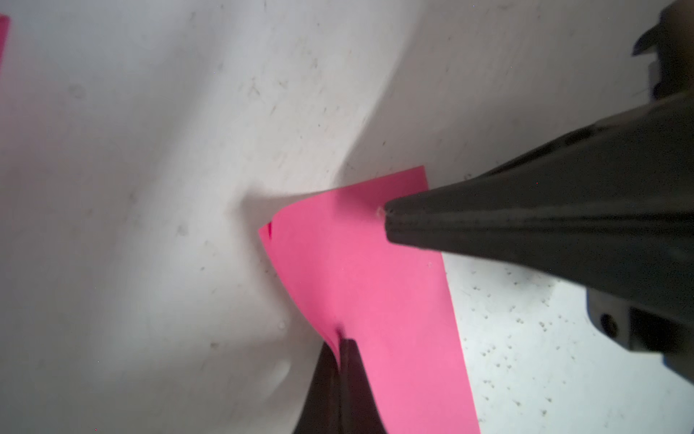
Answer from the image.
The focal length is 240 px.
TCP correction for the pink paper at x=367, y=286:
Right 1 cm, up 2 cm
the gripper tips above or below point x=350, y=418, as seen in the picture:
Above
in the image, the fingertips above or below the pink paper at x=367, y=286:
Below
